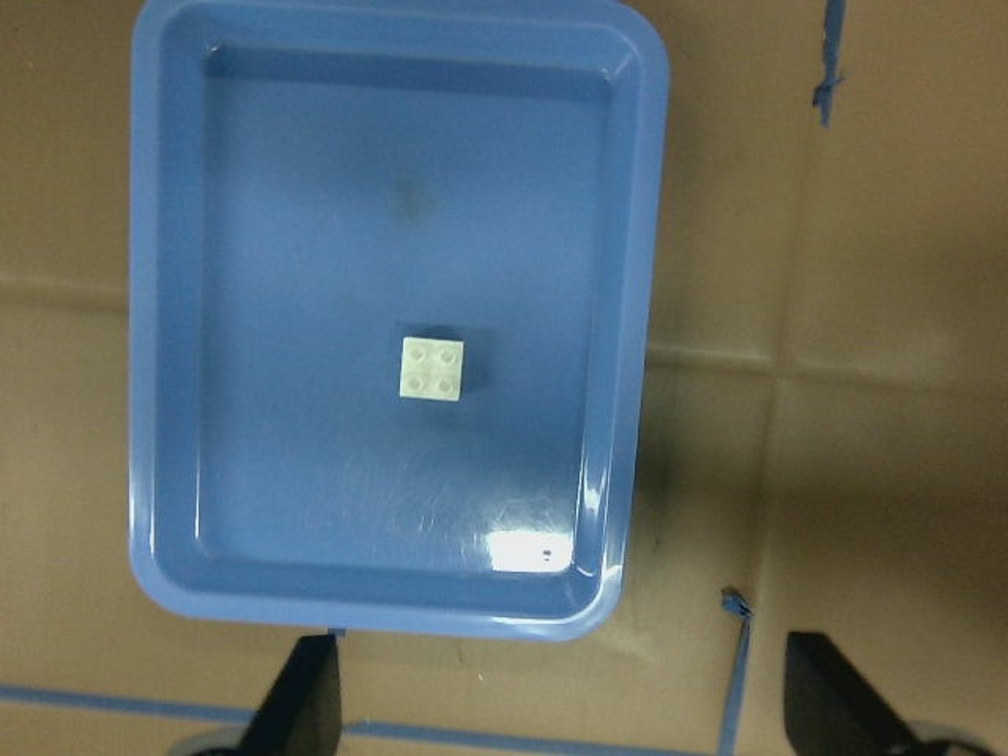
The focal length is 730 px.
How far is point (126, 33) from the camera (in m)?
0.401
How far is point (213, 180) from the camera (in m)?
0.405
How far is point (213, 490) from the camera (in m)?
0.424
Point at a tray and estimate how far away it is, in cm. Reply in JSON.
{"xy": [151, 394], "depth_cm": 38.5}
